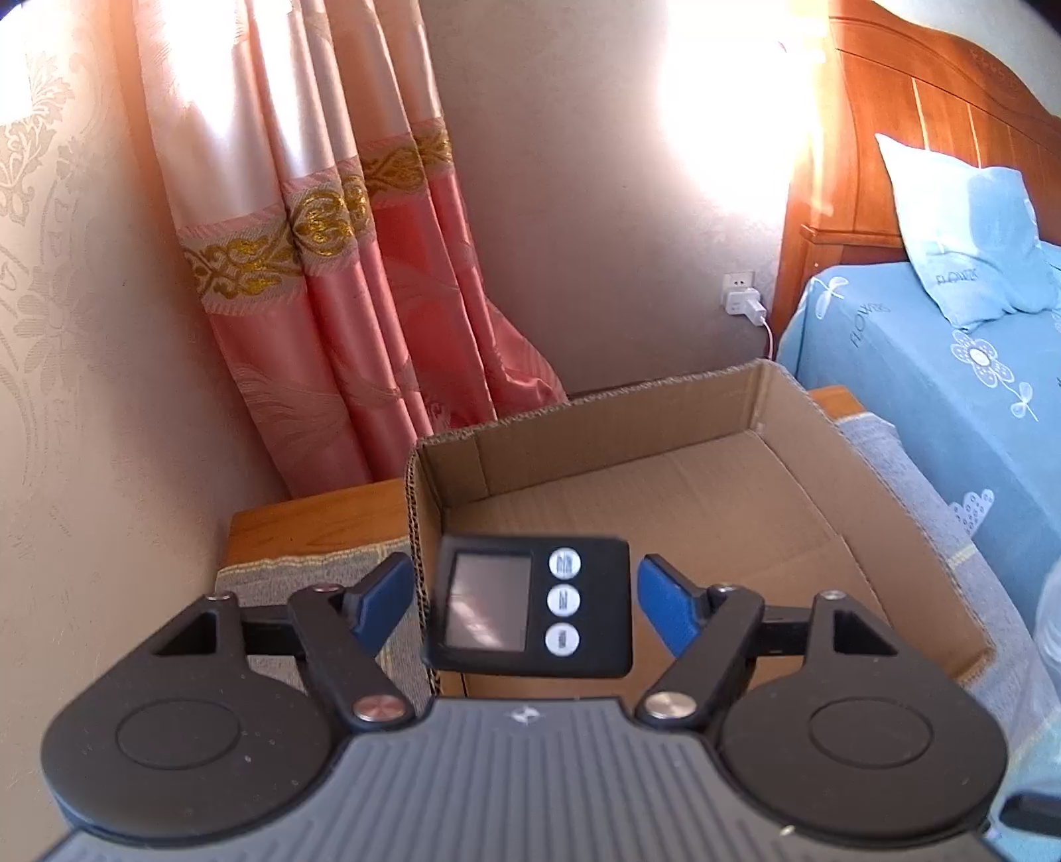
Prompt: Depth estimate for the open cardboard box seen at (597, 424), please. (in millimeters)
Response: 309 millimeters from the camera.

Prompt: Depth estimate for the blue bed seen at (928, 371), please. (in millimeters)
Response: 571 millimeters from the camera.

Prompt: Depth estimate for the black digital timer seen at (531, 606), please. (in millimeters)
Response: 138 millimeters from the camera.

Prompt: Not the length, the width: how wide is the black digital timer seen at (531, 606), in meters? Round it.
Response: 0.06 meters or so.

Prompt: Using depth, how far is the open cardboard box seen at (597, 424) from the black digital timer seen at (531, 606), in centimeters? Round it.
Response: It's about 19 centimeters.

